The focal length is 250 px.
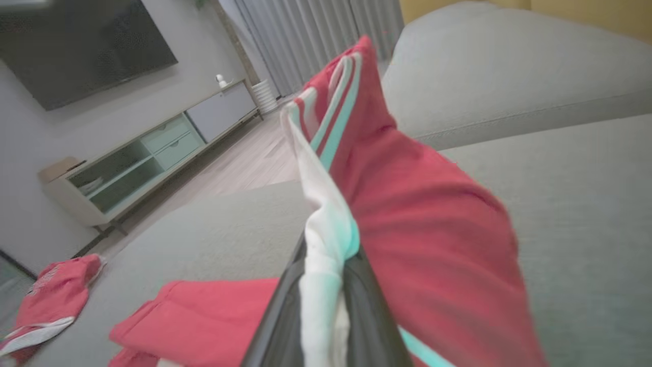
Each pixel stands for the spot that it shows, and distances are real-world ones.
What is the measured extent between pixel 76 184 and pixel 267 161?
120.2 centimetres

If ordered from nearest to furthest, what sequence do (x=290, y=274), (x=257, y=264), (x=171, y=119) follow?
(x=290, y=274)
(x=257, y=264)
(x=171, y=119)

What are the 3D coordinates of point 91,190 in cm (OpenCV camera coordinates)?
(-151.5, -8.8, 157.0)

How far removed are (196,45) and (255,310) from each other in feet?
10.712

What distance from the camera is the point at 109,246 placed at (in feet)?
5.192

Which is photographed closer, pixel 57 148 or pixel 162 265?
pixel 162 265

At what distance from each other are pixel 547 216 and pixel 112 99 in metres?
2.586

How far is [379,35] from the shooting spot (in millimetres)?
3018

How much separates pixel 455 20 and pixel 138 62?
7.656 feet

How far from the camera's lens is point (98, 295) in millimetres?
351

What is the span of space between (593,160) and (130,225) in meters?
2.288

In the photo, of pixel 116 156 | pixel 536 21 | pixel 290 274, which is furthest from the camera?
pixel 116 156

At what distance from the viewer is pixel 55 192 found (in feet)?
4.744

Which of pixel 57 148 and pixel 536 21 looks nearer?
pixel 536 21

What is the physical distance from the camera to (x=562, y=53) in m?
0.427

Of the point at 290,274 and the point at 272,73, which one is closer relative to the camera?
the point at 290,274

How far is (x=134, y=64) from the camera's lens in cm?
196.8

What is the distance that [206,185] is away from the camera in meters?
1.839

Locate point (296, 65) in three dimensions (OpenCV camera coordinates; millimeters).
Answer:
(-425, -1976, 3564)

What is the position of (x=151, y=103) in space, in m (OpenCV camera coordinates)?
(-1.511, -0.868, 2.123)

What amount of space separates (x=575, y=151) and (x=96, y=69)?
8.395 feet

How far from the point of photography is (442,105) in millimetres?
461

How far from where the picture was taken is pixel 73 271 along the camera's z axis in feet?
1.259
